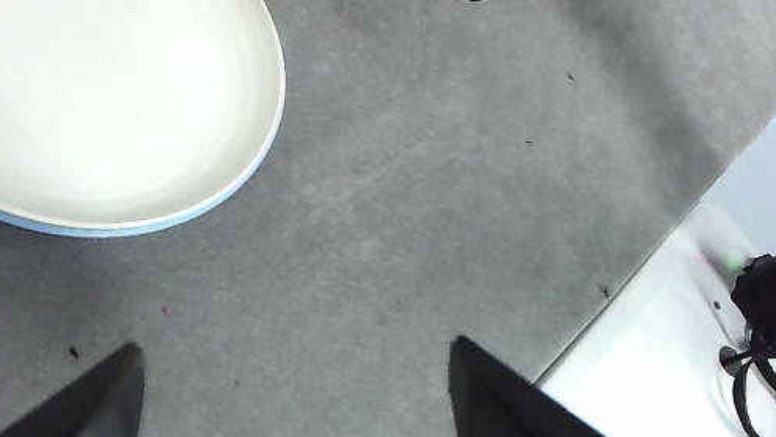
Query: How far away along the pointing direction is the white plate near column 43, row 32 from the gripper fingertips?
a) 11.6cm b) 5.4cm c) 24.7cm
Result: c
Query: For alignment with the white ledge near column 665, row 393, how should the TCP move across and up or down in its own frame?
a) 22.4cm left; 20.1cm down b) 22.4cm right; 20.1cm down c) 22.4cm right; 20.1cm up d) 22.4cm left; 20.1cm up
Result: b
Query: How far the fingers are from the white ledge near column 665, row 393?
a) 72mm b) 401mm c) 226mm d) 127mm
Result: b
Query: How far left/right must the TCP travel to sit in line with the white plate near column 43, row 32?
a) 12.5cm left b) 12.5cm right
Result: a
